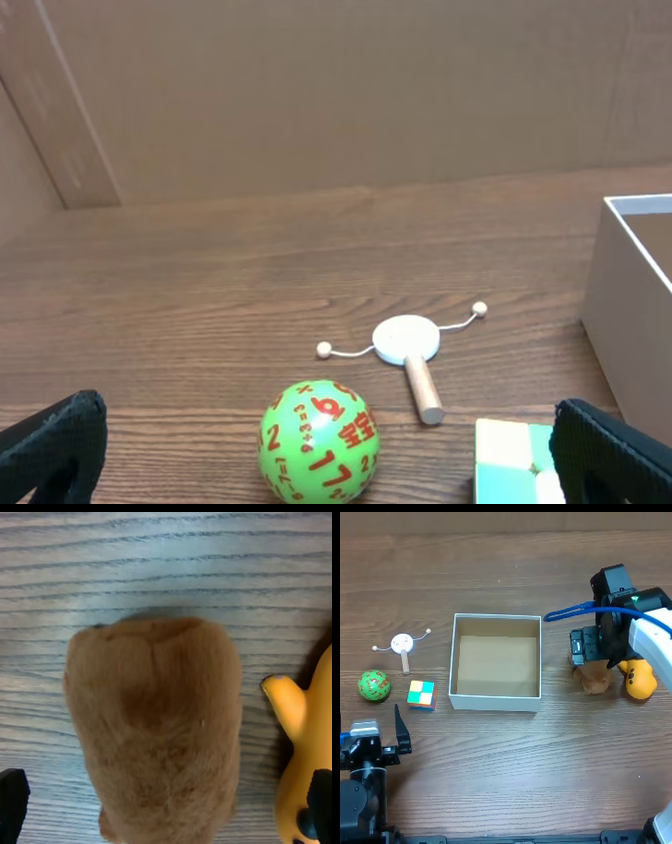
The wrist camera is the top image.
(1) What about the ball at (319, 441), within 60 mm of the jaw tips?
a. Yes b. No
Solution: b.
